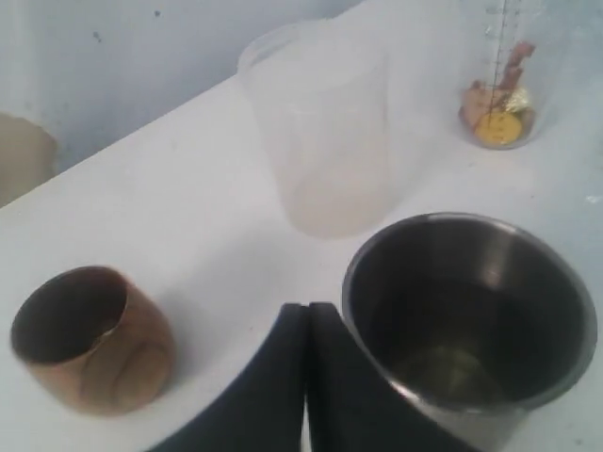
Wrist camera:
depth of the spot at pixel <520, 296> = 8.3 inches
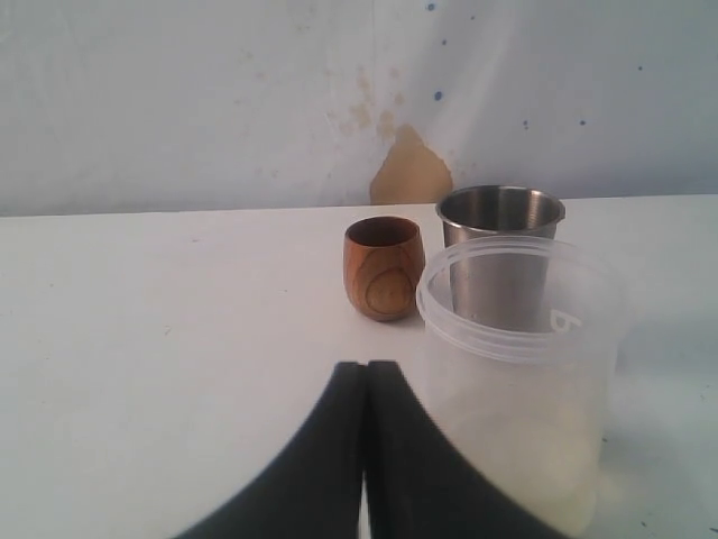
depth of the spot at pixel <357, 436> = 3.4 inches
